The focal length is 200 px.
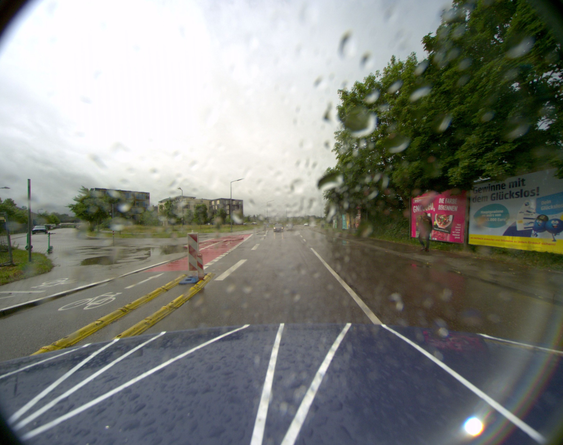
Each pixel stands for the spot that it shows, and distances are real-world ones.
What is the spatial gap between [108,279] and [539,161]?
1250cm

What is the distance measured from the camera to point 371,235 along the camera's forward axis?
1674 centimetres

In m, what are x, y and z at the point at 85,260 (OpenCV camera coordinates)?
(-9.53, 1.73, 9.55)

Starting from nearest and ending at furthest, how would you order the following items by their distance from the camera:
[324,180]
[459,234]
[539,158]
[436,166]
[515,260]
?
[539,158] → [515,260] → [436,166] → [459,234] → [324,180]

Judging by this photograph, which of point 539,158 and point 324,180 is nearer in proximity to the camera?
point 539,158

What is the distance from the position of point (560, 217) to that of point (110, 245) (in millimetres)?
24878

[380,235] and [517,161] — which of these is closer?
[517,161]

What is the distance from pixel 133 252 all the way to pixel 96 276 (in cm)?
633

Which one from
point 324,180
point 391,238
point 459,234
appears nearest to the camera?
point 459,234

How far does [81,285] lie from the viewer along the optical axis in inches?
218

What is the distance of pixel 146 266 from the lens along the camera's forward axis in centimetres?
802

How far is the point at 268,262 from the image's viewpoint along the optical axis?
794cm

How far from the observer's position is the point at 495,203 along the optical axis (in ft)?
24.2

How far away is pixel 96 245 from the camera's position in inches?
654

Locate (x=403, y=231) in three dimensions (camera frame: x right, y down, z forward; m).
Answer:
(8.00, 0.44, 13.10)

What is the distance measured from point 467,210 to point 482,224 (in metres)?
0.89

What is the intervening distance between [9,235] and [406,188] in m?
15.8

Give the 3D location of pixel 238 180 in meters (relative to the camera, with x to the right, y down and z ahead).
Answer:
(-7.31, -7.34, 32.83)

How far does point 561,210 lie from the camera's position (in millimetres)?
5579

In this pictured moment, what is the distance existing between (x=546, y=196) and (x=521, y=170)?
6.06 ft

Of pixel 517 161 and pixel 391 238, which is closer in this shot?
pixel 517 161

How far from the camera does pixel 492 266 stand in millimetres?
6653

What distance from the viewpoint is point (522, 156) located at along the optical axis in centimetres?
580
